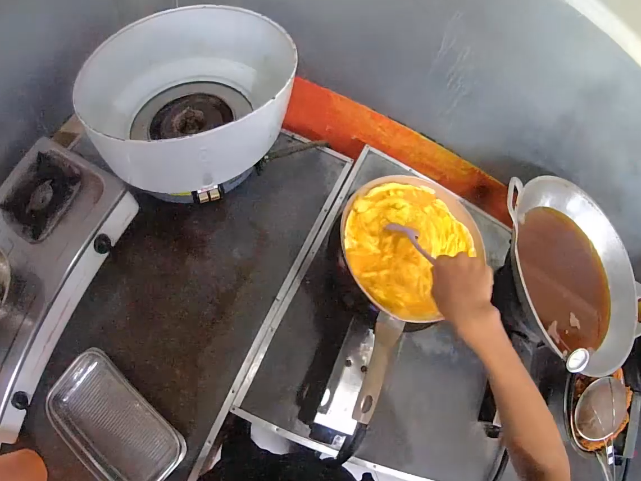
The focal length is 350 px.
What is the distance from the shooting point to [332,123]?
45.66 inches

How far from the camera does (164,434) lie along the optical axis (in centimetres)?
56.2

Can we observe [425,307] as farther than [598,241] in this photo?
No

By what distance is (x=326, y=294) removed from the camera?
784 millimetres

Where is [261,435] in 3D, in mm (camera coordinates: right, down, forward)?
(-124, 397, 620)

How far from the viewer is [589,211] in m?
0.738

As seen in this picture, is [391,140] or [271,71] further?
[391,140]

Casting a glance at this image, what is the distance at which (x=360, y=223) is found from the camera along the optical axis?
0.663 meters

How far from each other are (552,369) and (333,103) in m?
1.042

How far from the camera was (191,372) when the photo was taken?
2.150ft

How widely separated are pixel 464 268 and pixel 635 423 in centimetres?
108.5

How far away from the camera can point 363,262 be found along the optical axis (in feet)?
2.107

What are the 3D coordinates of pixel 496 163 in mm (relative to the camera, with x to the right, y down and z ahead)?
(558, -248, 981)

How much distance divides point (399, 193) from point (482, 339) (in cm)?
38.6

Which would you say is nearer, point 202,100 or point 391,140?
point 202,100

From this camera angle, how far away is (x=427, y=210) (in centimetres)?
70.2

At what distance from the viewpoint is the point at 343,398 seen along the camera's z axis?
24.52 inches

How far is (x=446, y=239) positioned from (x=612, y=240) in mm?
562

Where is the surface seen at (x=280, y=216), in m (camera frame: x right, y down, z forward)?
(-0.098, -0.060, 0.849)

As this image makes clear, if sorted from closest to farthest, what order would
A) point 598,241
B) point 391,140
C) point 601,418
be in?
point 601,418 → point 598,241 → point 391,140

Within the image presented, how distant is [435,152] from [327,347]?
2.312 ft

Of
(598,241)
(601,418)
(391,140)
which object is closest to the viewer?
(601,418)

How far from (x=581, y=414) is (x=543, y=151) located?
0.772m
